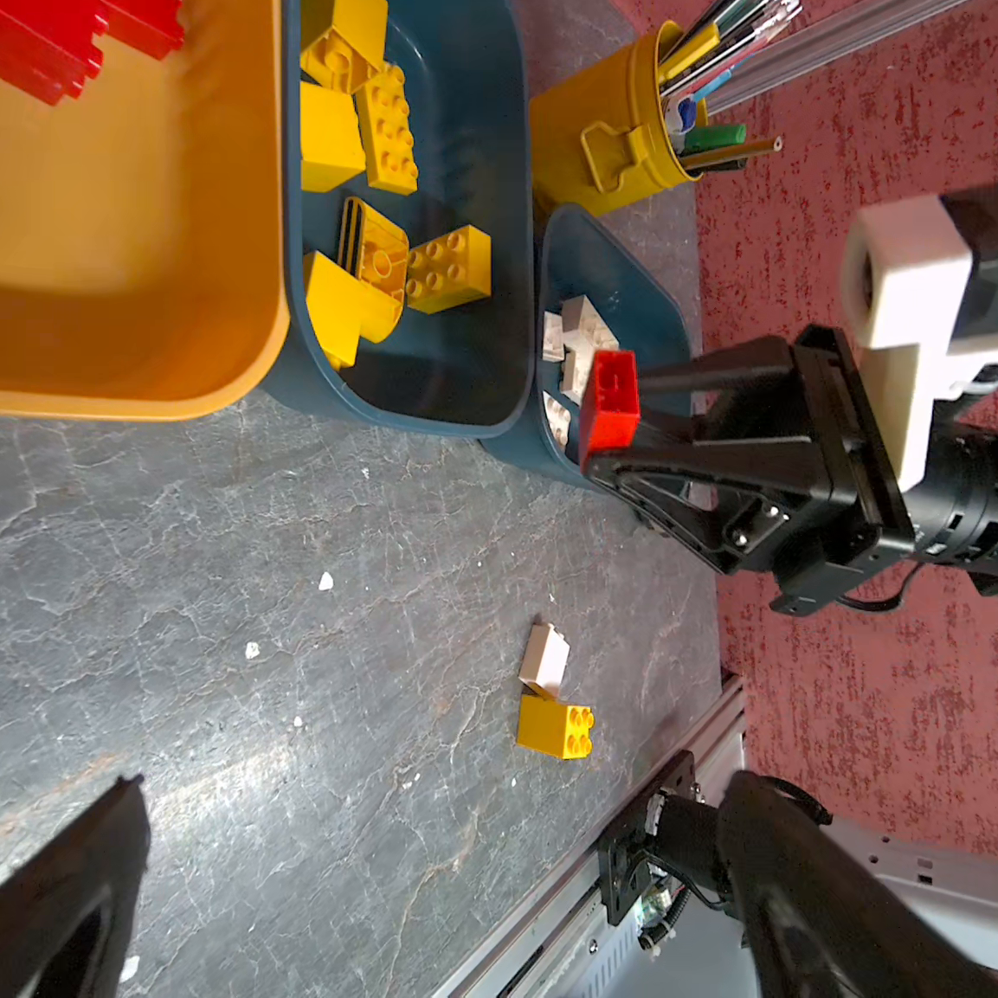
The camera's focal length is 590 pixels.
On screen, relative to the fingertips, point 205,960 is lower.
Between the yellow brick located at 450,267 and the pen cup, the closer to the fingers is the yellow brick.
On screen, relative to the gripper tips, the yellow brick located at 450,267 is higher.
